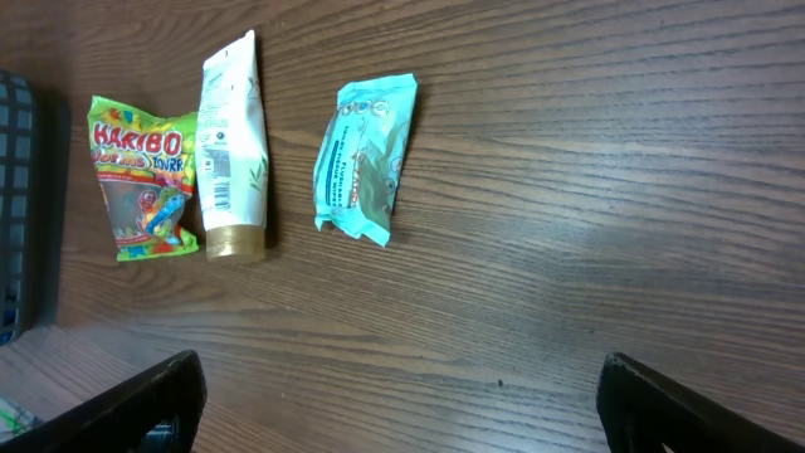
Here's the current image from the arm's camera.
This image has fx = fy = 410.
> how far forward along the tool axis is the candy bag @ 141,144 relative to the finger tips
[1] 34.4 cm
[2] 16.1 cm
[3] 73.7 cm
[1]
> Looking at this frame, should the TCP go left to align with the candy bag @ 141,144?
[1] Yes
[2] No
[1]
